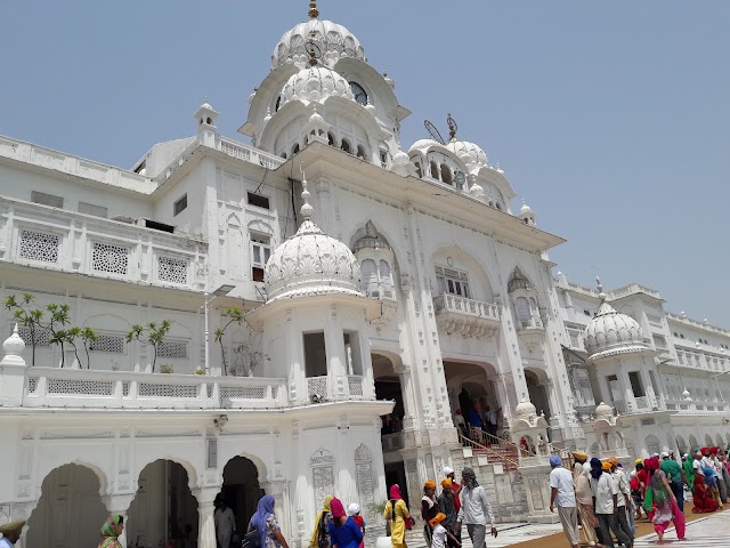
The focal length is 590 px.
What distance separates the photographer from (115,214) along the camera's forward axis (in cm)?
2172

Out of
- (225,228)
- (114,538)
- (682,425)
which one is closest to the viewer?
(114,538)

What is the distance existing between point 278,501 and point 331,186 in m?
11.3

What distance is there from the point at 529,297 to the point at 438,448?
1097cm

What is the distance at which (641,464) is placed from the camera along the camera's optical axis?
14.4m

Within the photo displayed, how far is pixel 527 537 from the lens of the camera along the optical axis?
14141 mm

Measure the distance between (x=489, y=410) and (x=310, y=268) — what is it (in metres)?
14.2

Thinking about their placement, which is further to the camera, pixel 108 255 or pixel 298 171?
pixel 298 171

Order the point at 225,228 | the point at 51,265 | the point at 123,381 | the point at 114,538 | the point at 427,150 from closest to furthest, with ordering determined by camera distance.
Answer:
the point at 114,538
the point at 123,381
the point at 51,265
the point at 225,228
the point at 427,150

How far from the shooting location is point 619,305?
43.8m

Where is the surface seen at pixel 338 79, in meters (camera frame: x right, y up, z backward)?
(-1.20, 8.69, -26.41)

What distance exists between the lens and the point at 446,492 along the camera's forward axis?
9516mm

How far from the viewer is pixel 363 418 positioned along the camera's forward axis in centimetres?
1672

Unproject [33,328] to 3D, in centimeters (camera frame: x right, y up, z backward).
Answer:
(-870, -142, -1551)

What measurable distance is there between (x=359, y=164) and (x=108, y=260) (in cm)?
965

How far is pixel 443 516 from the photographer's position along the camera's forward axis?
820 cm

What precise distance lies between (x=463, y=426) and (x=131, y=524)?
1420 centimetres

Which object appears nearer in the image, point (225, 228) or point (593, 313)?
point (225, 228)

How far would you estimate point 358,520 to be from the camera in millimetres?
8320

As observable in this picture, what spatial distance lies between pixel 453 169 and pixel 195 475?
19.6 metres

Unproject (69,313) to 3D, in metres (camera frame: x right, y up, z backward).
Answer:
(-8.38, -1.11, -16.73)

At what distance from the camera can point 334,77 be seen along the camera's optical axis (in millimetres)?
26359

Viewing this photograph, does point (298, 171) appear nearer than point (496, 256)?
Yes
